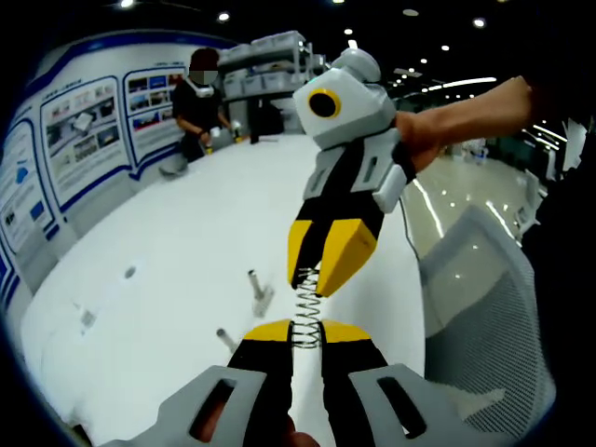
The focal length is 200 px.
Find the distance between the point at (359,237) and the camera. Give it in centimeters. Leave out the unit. 11.1
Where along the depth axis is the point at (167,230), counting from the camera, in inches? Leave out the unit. 18.3
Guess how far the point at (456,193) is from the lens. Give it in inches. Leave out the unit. 97.9
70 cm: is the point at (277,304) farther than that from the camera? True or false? False.
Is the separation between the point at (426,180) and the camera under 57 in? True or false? False.
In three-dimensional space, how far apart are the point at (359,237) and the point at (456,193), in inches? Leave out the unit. 138.7
